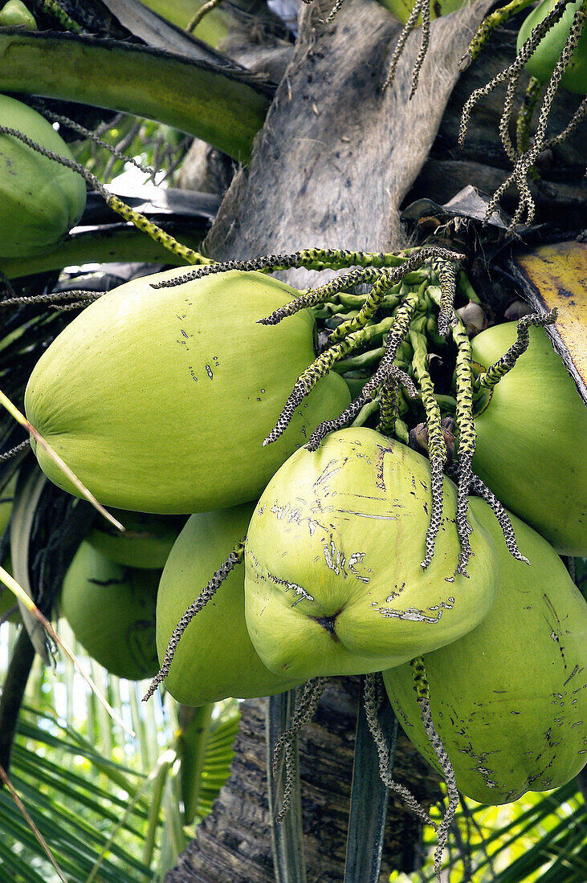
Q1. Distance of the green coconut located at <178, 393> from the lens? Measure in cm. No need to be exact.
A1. About 89 cm.

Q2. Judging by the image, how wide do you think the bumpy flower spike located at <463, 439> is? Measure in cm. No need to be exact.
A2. Maybe 1 cm.

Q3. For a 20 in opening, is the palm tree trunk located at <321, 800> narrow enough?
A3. Yes

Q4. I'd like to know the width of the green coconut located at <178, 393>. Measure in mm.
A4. 182 mm, roughly.

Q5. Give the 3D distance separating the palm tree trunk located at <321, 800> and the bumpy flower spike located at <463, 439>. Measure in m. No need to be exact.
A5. The distance is about 0.61 m.

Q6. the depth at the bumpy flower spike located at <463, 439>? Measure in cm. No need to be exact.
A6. 86 cm from the camera.

